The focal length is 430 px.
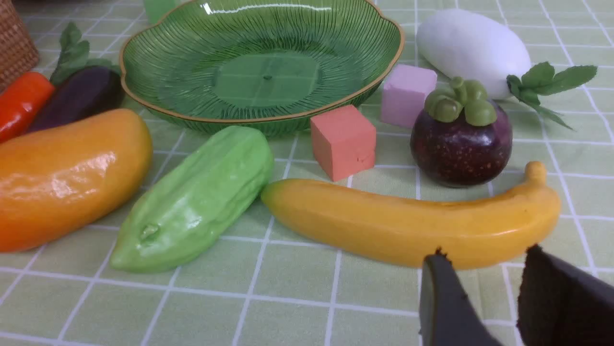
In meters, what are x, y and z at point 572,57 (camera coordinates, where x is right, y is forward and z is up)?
(0.242, 0.414, 0.116)

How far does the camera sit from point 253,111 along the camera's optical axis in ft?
1.248

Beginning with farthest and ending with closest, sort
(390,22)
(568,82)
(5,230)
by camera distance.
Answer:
(390,22), (568,82), (5,230)

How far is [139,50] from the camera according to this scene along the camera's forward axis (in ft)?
1.346

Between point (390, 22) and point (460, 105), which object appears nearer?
point (460, 105)

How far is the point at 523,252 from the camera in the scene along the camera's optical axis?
0.246m

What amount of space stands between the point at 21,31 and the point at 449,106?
17.12 inches

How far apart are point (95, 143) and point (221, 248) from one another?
10.2cm

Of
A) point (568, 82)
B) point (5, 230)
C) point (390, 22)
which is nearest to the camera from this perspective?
point (5, 230)

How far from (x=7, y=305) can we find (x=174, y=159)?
14.3cm

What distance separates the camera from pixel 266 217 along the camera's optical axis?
0.291 metres

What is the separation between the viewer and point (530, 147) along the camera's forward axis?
0.326m

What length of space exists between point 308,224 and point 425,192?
9.1 cm

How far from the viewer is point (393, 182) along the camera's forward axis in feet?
1.012

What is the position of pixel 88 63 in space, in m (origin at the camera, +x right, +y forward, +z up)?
(-0.206, 0.395, 0.106)

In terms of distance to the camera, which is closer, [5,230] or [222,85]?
[5,230]

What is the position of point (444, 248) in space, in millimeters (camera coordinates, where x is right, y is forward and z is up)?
(69, 235, -36)

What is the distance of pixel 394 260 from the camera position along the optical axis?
0.817ft

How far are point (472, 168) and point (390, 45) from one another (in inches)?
6.58

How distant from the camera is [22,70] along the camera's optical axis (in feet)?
1.480

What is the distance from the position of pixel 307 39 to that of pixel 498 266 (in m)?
0.316

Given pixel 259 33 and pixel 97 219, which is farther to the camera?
pixel 259 33

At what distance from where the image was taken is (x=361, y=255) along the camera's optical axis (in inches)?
10.39
